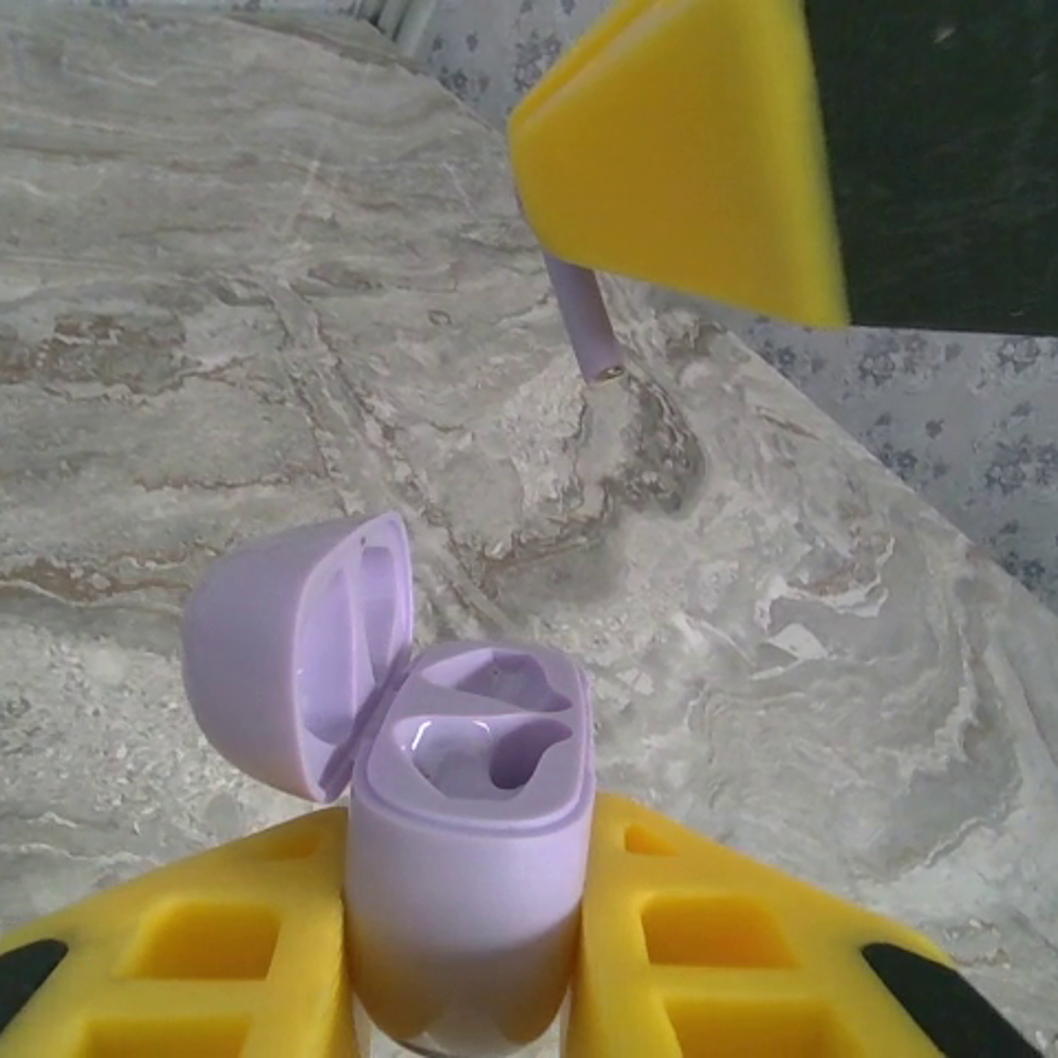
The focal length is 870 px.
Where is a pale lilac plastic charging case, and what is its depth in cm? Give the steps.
Location: (463, 739)
Edge pixels: (294, 529), (563, 992)
Size in the image = sqrt((563 - 294)^2 + (992 - 529)^2) = 535 px
Physical size ≈ 4.4 cm
Distance = focal length * physical size / size in the image = 870 * 4.4 / 535 = 7.2 cm
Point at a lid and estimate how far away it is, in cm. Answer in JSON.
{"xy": [296, 627], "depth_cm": 6.7}
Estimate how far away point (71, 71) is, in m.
0.423
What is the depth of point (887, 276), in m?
0.072
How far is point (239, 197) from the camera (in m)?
0.421
